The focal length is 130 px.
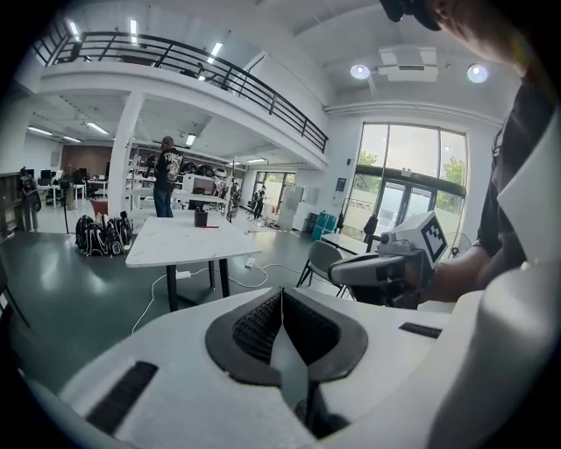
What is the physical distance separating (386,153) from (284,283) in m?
4.859

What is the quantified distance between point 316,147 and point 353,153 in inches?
52.46

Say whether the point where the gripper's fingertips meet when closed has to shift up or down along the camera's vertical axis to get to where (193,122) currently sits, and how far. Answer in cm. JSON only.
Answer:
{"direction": "up", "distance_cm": 276.3}

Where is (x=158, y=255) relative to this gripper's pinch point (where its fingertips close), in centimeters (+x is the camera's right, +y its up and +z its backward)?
(-54.4, -9.2, -34.3)

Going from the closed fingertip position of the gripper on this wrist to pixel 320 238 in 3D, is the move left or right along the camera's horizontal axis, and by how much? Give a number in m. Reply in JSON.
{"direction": "right", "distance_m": 1.194}

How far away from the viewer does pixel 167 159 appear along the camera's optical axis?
1.469 m

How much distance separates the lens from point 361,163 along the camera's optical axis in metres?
3.939

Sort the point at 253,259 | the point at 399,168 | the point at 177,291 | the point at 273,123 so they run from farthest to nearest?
1. the point at 399,168
2. the point at 273,123
3. the point at 253,259
4. the point at 177,291

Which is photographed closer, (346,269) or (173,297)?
(346,269)

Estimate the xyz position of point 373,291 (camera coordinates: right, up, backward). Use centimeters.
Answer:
(14.8, -10.9, -16.9)

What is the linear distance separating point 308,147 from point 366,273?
4262mm

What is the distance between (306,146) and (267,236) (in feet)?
9.368

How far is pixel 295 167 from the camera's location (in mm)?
5456

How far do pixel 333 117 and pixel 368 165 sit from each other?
8.229ft

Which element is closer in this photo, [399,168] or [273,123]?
[273,123]

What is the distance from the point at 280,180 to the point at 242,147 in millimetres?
2360

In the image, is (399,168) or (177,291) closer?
(177,291)

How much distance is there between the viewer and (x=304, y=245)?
3375 mm

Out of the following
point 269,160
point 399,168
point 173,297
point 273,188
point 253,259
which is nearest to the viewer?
point 173,297

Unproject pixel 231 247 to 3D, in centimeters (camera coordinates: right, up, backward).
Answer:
(-27.7, -14.4, -72.9)

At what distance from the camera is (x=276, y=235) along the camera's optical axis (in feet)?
12.559

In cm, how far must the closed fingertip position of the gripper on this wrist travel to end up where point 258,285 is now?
160.8

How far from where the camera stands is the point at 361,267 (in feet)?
0.513

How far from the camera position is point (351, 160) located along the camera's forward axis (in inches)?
156.97

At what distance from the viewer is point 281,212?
18.171 ft

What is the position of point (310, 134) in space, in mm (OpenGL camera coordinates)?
(1021, 2937, -3882)

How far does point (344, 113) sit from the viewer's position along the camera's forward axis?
12.715ft
